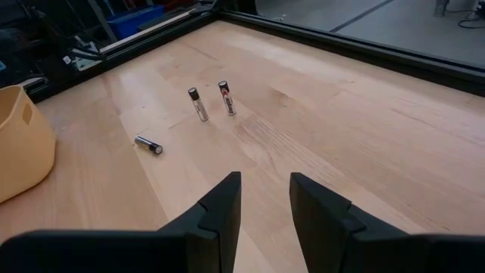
Prompt: Do you need to move left to be aligned with the battery near 223,84?
Response: yes

Prompt: Estimate the vertical offset, in the end effector's frame, from the end-effector axis to the battery near 223,84. Tell me briefly.
Response: Looks like 0.5 in up.

Prompt: Ignoring left-right and up-down, how far ahead of the fingers along the gripper's pointing direction is the battery near 223,84? Tell me briefly.
Response: The battery near 223,84 is 7.1 in ahead.

